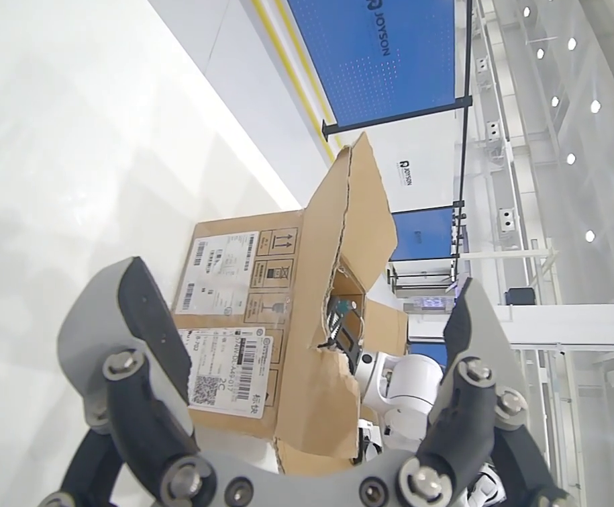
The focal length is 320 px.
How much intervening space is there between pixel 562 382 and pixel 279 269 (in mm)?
8948

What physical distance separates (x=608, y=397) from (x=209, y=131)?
30.248ft

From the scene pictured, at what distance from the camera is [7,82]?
242mm

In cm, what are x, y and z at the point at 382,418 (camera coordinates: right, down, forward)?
(10.4, 22.7, 42.9)

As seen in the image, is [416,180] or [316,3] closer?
[316,3]

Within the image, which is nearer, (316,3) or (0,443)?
(0,443)

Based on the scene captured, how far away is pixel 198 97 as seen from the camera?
0.452m

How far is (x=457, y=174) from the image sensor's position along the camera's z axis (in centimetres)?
310.0

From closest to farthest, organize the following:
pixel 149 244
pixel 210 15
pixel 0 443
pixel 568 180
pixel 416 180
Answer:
pixel 0 443, pixel 149 244, pixel 210 15, pixel 416 180, pixel 568 180

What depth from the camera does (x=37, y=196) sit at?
26.0cm

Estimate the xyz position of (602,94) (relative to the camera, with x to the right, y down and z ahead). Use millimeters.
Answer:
(6477, -3521, 6639)

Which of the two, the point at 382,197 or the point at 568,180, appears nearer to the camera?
the point at 382,197

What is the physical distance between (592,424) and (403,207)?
6745mm

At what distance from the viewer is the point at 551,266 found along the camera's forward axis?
7039 mm

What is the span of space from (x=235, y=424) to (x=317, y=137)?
2.624 metres

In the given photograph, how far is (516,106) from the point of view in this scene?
314.14 inches

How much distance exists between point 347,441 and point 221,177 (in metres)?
0.407

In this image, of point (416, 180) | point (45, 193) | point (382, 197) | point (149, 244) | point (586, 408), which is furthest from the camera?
point (586, 408)

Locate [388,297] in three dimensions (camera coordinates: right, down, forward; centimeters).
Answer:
(143.9, 77.9, 559.3)

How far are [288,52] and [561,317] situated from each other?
6.622m

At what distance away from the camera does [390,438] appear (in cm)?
42.3

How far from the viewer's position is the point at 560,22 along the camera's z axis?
7.636 meters

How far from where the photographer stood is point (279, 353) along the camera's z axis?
0.300 metres
